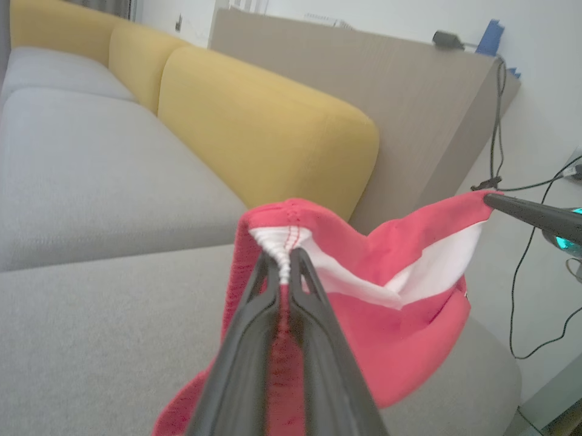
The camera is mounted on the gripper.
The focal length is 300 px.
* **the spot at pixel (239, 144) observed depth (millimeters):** 952
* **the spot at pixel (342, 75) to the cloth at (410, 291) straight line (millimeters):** 1003
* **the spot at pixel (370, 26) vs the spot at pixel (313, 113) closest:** spot at pixel (313, 113)
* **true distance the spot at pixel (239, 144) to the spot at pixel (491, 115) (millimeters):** 741
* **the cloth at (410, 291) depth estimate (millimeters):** 201
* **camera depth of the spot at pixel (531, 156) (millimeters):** 878
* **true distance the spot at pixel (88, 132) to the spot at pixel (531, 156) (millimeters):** 1327
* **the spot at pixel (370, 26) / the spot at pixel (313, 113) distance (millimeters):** 751
